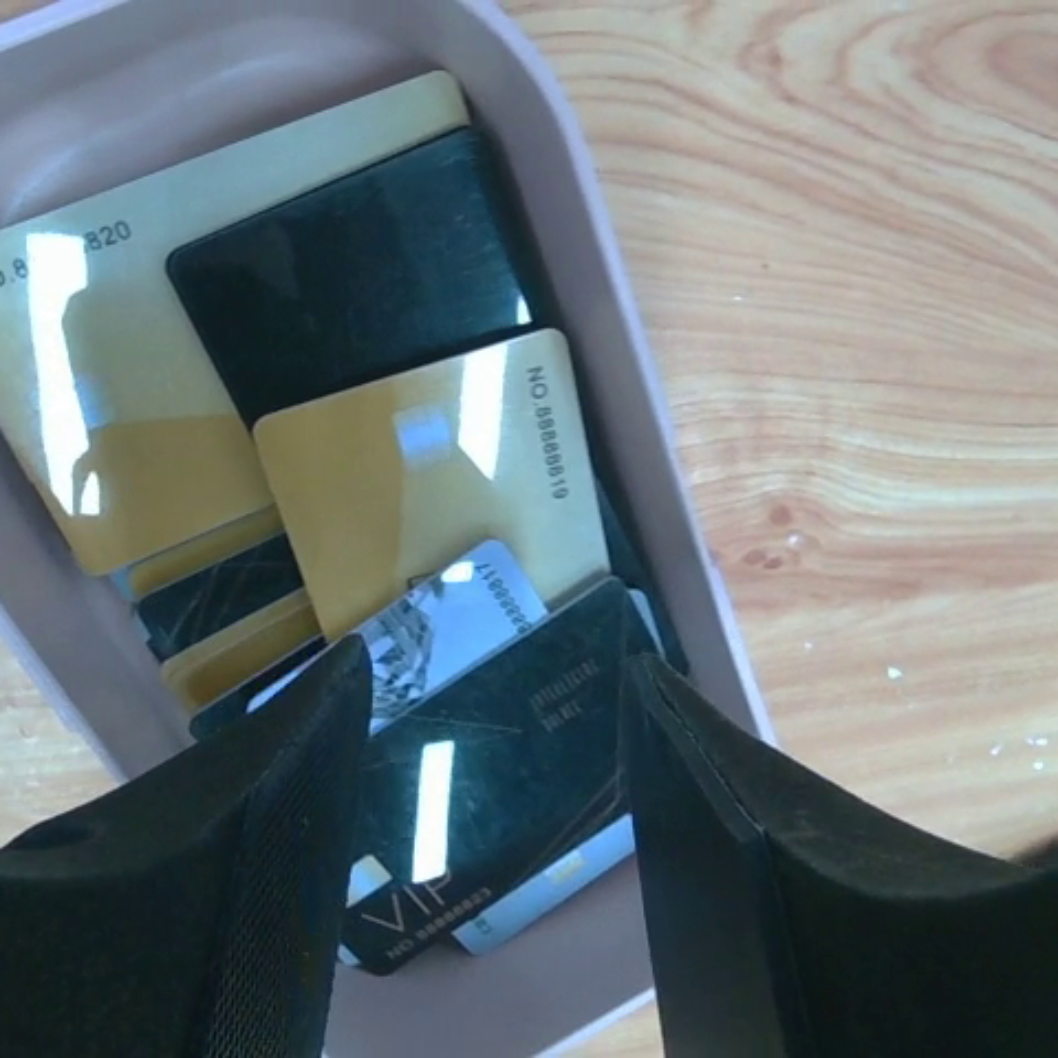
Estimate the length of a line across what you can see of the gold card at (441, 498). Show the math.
Actual span ≈ 5.3 cm
Edges: (291, 542), (587, 456)
Span in pixels = √((587 - 291)² + (542 - 456)²) = 308 px
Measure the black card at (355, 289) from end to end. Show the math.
Actual span ≈ 5.4 cm
Edges: (207, 350), (523, 221)
Span in pixels = √((523 - 207)² + (350 - 221)²) = 341 px
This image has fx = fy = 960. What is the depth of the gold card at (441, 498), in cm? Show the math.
Depth = focal length · actual span / span in pixels = 960 · 5.3 / 308 = 16.5 cm
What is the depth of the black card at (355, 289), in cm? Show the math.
Depth = focal length · actual span / span in pixels = 960 · 5.4 / 341 = 15.2 cm
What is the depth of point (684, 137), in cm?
17.9
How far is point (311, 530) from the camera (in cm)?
15.9
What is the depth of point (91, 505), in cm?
15.2
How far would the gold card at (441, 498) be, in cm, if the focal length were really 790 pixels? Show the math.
Depth = focal length · actual span / span in pixels = 790 · 5.3 / 308 = 13.6 cm
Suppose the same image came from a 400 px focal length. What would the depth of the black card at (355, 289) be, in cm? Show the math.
Depth = focal length · actual span / span in pixels = 400 · 5.4 / 341 = 6.3 cm
